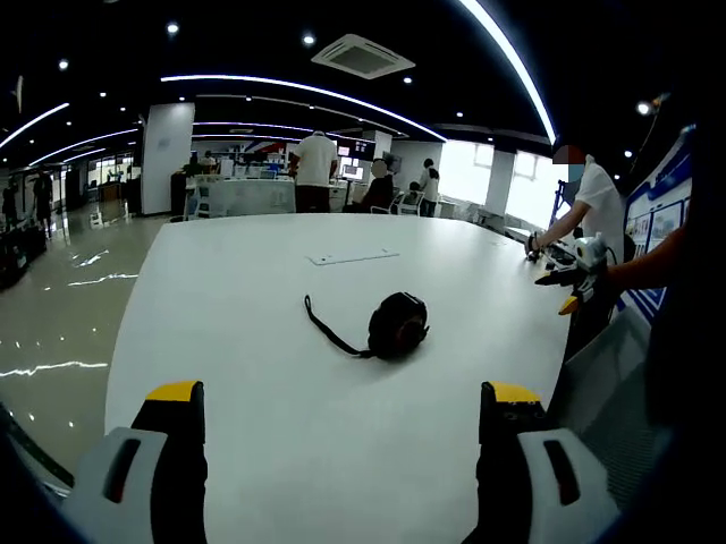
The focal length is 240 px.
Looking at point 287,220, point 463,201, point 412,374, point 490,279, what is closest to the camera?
point 412,374

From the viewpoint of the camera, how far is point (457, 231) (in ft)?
5.046

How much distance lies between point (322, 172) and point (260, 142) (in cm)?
422.1

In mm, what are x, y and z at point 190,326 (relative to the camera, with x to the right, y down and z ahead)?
(-271, 84, 326)

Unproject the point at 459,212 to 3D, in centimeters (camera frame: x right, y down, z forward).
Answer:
(282.2, -168.0, 558.9)

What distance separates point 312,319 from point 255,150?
267.44 inches

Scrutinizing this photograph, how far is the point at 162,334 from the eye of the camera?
291 millimetres

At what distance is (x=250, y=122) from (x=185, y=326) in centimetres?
692.8

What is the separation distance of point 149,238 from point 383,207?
12.766 ft

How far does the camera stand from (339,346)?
357mm

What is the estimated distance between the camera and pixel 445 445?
21.0cm

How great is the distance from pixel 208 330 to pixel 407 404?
0.322m

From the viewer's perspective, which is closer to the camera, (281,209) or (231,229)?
(231,229)

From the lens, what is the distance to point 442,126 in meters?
4.950

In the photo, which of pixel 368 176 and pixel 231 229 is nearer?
pixel 231 229

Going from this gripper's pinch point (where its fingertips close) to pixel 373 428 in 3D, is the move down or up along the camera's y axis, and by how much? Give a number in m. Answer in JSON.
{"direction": "down", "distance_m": 0.116}

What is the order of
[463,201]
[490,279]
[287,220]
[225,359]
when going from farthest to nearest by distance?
[463,201] → [287,220] → [490,279] → [225,359]

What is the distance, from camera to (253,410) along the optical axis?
227mm

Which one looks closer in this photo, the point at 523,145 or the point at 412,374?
the point at 412,374

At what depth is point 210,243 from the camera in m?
0.683

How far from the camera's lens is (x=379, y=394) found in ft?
0.922

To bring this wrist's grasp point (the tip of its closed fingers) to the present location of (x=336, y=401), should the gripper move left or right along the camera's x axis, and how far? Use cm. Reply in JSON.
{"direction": "left", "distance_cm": 2.2}

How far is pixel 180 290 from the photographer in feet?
1.357

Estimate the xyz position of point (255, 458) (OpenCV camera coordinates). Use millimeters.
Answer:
(-97, 183, 173)

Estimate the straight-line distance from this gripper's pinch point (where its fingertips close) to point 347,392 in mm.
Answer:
187

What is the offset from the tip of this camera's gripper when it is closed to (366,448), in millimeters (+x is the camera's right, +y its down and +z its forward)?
(13, 126, 92)

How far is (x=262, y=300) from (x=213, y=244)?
390mm
